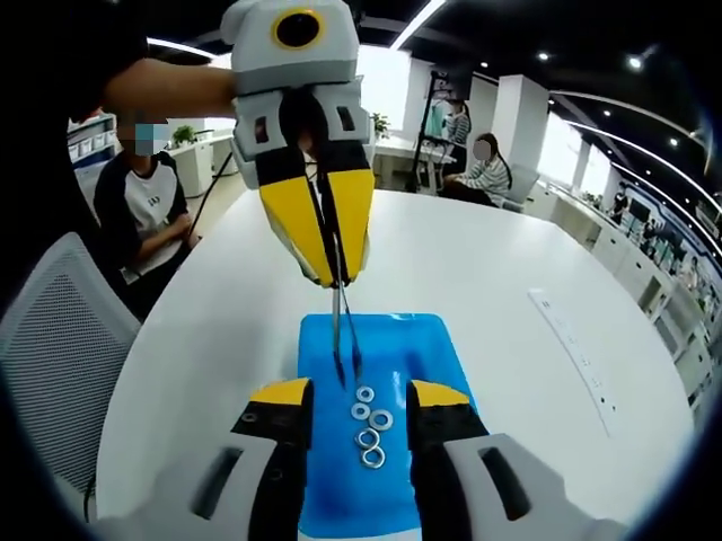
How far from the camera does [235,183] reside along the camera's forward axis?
3.03 metres

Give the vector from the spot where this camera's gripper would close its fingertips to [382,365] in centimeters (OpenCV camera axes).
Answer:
(1.5, 2.4, 9.0)

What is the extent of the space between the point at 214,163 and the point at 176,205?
3.47 m

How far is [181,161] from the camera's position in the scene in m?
2.13

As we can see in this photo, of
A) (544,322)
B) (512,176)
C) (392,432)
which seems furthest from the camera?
(512,176)

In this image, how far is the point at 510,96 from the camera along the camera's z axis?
252.6 cm

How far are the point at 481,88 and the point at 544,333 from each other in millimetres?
4685

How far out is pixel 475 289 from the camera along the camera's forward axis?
0.34 meters

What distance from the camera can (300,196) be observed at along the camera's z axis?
3.55 inches

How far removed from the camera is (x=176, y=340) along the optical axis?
197 mm

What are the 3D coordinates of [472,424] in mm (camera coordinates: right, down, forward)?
(39, 54, 67)

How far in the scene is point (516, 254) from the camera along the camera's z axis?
0.46 meters

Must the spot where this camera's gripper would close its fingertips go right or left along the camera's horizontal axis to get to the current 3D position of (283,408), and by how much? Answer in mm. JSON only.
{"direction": "left", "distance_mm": 34}

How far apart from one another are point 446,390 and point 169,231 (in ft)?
3.14

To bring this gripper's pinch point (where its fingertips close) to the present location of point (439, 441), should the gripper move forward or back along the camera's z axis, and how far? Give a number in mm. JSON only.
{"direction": "back", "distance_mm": 64}

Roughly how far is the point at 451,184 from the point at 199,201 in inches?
117.21

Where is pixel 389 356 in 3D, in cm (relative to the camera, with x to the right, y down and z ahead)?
(2.6, 7.9, 22.2)

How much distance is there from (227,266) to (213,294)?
62 mm

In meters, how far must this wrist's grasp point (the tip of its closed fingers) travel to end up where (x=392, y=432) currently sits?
0.08

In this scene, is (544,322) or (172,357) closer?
(172,357)

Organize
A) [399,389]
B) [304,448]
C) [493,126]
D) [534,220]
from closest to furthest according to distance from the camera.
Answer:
[304,448] < [399,389] < [534,220] < [493,126]

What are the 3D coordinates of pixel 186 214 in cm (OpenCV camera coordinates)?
(-68.7, -23.7, 72.0)

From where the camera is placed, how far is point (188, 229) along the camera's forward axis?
72.7 centimetres

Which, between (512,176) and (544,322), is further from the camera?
(512,176)

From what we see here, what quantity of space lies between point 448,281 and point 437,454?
30.7 cm

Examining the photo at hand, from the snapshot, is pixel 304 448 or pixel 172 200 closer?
pixel 304 448

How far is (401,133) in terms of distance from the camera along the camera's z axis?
359.7cm
